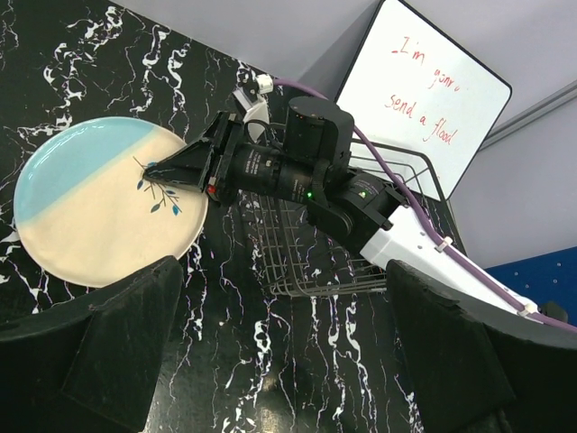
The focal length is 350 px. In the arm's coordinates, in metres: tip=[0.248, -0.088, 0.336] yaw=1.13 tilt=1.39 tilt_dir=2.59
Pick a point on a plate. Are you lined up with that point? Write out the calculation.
Plate: at (93, 223)
Spot straight below the gripper: (130, 351)
Offset right in the image ≈ -0.074 m
Offset up in the image ≈ 0.126 m
Image right, in the arm's axes = (cos(yaw), sin(yaw)) = (cos(1.13), sin(1.13)) = (0.427, 0.904)
Image up, in the arm's axes = (-sin(yaw), cos(yaw)) = (-0.904, 0.427)
Move = offset right × image right + offset up × image up = -0.074 × (0.427, 0.904) + 0.126 × (-0.904, 0.427) = (-0.146, -0.013) m
Target = tip + move = (0.248, -0.088) + (-0.146, -0.013) = (0.102, -0.101) m
Length of the move = √((-0.146)² + (-0.013)²) = 0.147 m
Lined up (within 0.02 m)? 0.147 ≥ 0.02, so no
